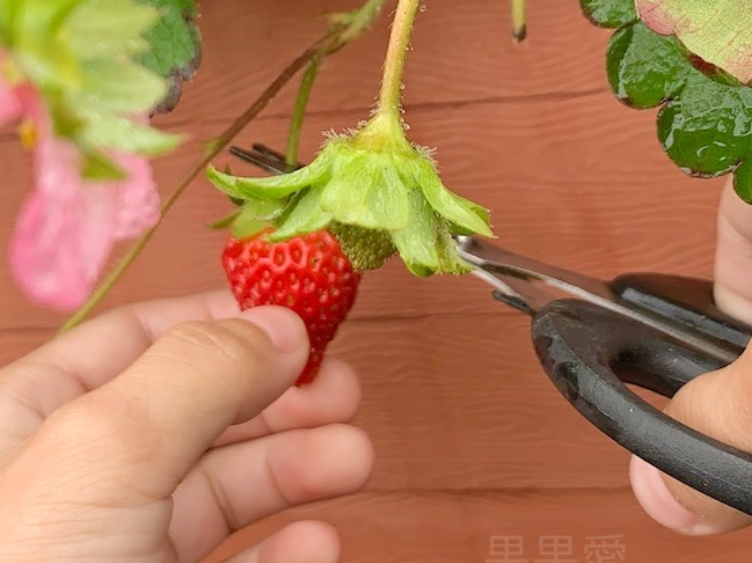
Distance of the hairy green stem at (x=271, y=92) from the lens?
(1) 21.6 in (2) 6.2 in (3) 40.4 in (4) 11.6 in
4

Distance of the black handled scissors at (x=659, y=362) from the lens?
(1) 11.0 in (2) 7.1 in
1

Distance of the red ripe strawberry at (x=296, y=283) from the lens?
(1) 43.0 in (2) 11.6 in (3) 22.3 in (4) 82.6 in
2

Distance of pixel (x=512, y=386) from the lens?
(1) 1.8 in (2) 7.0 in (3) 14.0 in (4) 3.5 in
3

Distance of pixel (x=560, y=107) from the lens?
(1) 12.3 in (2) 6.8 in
1

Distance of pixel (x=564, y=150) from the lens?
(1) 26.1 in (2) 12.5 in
2

